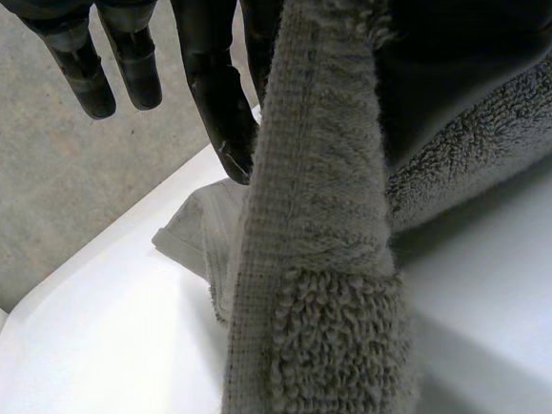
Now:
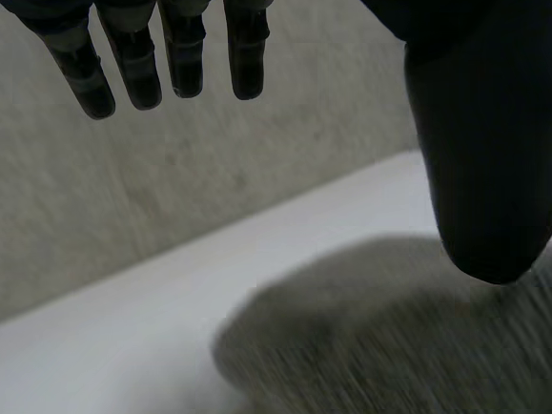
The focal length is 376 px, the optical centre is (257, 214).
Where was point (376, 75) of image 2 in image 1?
out of view
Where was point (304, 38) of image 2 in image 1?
out of view
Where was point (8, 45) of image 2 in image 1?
out of view
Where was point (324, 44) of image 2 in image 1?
out of view
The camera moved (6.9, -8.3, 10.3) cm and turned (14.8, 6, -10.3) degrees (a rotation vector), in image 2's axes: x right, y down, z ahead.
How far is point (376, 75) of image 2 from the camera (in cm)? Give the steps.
Same point in image 1: out of view, so can't triangulate
Estimated depth ~ 82.7 cm
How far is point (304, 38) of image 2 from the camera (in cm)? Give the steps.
Same point in image 1: out of view, so can't triangulate
Estimated depth ~ 73.7 cm
